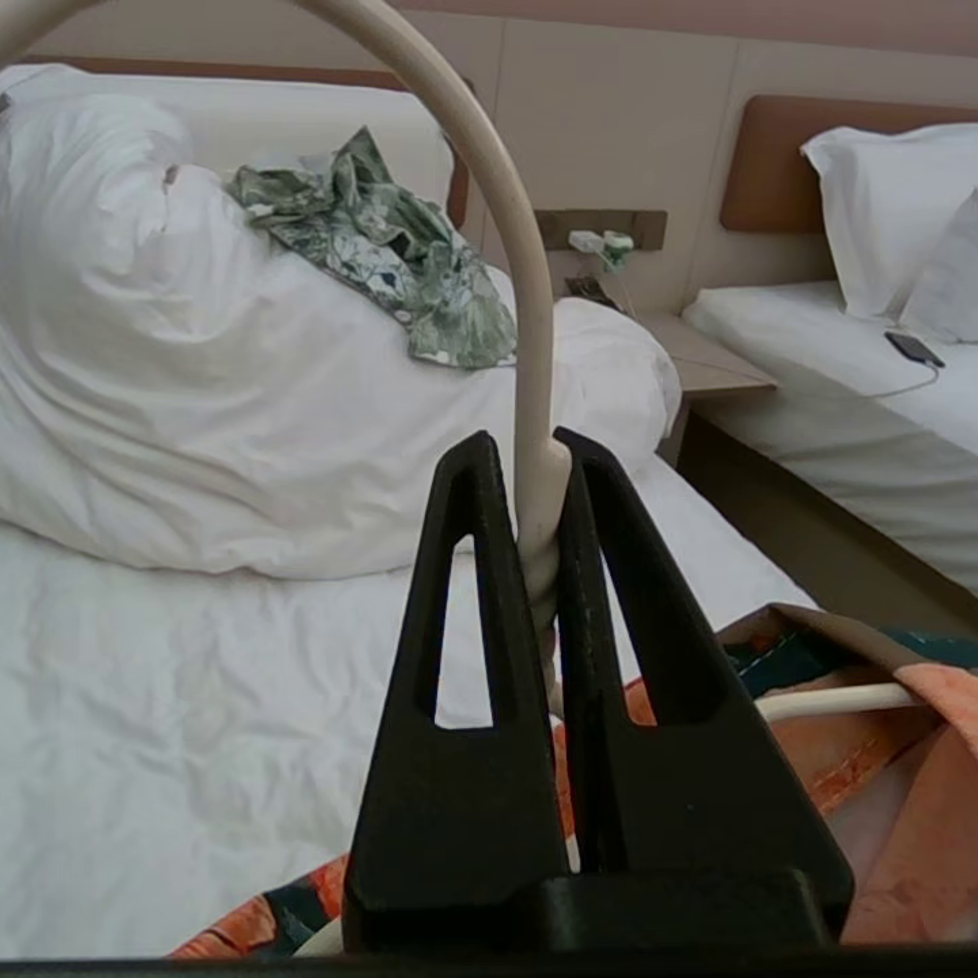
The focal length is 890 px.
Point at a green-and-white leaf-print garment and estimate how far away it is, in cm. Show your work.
Pixel: (378, 245)
Edges: (302, 169), (487, 367)
Apparent size = sqrt((487 - 302)^2 + (367 - 169)^2) = 271 px
Physical size: about 31.9 cm
Distance = focal length * physical size / apparent size = 890 * 31.9 / 271 = 104.8 cm
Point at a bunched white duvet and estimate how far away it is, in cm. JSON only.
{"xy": [147, 367], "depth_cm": 92.0}
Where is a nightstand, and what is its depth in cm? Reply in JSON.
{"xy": [704, 359], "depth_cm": 188.2}
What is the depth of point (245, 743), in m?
0.759
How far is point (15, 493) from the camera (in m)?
0.963
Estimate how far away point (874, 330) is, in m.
1.868
